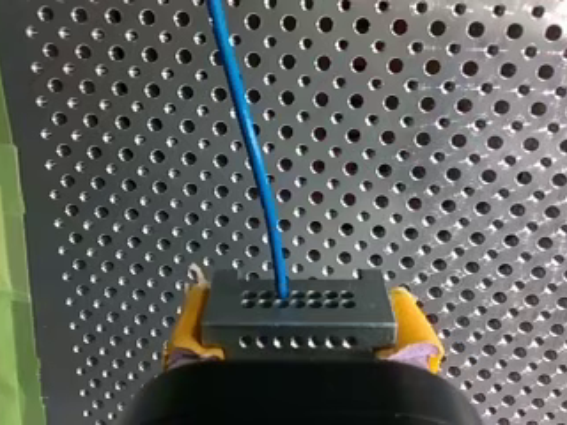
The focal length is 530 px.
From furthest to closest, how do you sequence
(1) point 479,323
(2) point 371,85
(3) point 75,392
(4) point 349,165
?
(3) point 75,392, (1) point 479,323, (4) point 349,165, (2) point 371,85

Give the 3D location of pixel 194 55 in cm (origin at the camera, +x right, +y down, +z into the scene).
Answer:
(-5.1, -9.0, 31.0)

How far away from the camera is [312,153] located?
1.057 feet

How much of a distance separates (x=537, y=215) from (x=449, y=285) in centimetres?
6.9

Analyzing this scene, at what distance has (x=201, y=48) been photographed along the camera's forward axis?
0.308 m

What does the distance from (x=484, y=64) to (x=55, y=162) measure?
10.41 inches

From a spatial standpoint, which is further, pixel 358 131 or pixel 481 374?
pixel 481 374

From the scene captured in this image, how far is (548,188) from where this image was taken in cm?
31.3

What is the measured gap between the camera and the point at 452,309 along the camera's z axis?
0.350 m

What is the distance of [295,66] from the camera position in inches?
12.02

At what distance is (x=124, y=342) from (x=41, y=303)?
6.5 centimetres

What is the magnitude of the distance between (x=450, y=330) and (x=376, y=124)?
0.489ft

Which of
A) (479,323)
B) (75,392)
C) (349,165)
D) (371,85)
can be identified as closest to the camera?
(371,85)

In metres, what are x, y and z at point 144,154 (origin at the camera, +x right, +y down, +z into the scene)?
(-0.087, -0.036, 0.335)

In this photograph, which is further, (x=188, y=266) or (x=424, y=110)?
(x=188, y=266)

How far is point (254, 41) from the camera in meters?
0.303

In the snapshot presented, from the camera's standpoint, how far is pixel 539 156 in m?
0.307

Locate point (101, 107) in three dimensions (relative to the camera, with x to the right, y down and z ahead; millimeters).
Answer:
(-110, -64, 328)

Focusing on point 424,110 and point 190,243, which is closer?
point 424,110

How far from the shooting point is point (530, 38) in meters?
0.286

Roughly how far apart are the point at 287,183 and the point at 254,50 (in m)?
0.080

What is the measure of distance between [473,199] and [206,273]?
17.9cm

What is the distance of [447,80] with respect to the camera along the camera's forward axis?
29.9cm
